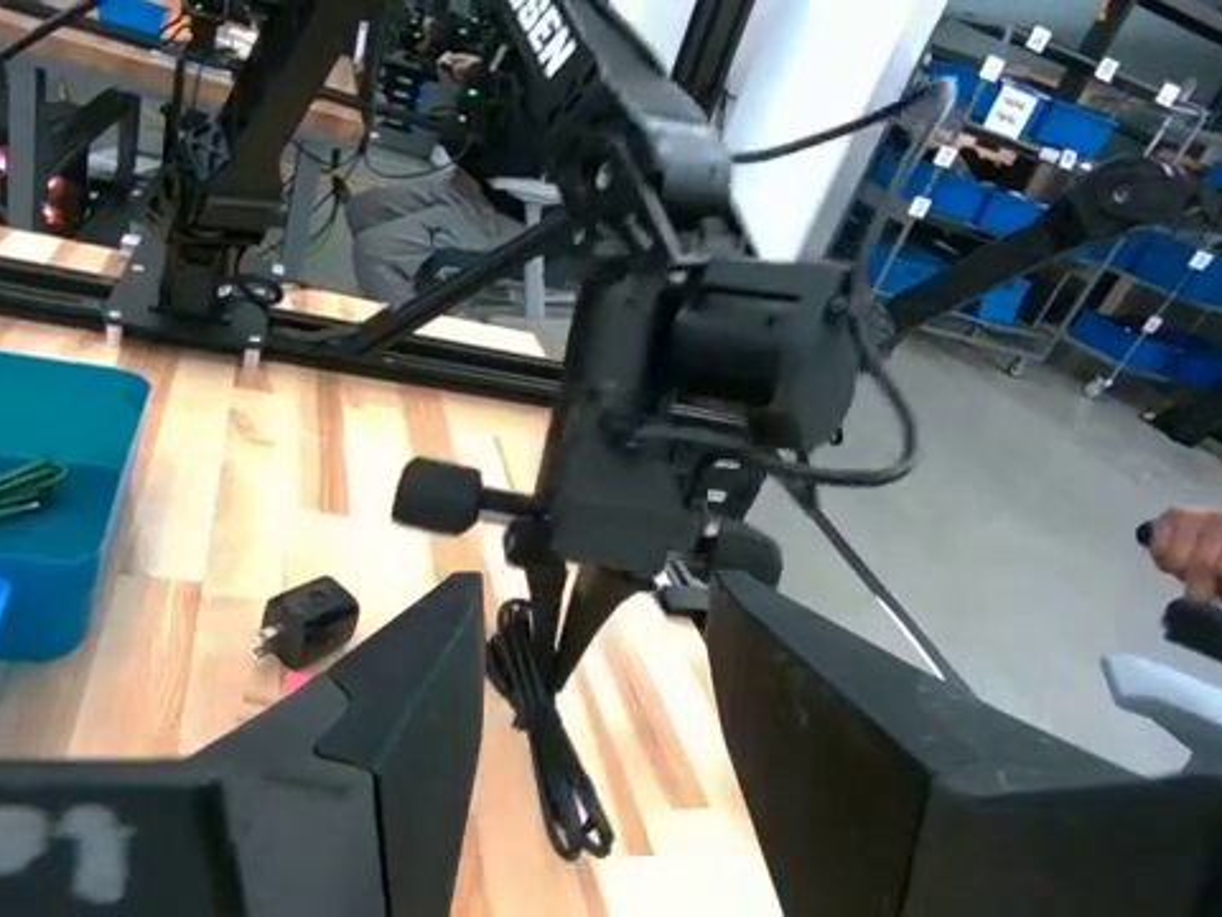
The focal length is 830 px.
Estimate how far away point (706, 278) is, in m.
0.335
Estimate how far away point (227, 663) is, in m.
0.419
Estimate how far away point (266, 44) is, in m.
0.553
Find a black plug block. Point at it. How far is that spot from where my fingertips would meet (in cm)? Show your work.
Where the fingertips would meet: at (606, 610), depth ≈ 11.0 cm
Black plug block: at (311, 615), depth ≈ 42.2 cm
Forward = object depth - fingertip depth = 42.2 - 11.0 = 31.2 cm
Right of the fingertips ≈ -12.2 cm
Down from the fingertips ≈ 5.7 cm
Distance = sqrt(forward^2 + right^2 + down^2) = sqrt(31.2^2 + (-12.2)^2 + 5.7^2) = 34.0 cm
